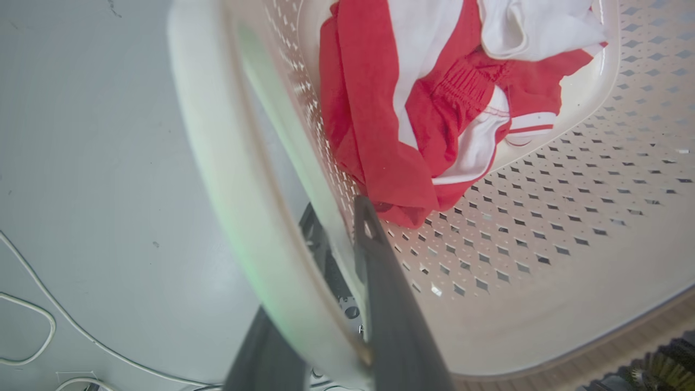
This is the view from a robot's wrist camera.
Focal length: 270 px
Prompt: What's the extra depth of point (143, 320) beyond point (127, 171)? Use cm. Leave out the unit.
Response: 7.5

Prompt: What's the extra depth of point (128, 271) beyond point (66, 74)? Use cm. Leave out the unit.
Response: 8.6

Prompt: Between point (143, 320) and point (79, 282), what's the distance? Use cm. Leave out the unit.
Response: 13.8

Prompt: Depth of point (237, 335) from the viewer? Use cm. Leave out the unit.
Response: 56.2

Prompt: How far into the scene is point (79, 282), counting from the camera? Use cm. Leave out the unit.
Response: 47.9

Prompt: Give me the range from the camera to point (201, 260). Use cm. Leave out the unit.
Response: 50.6

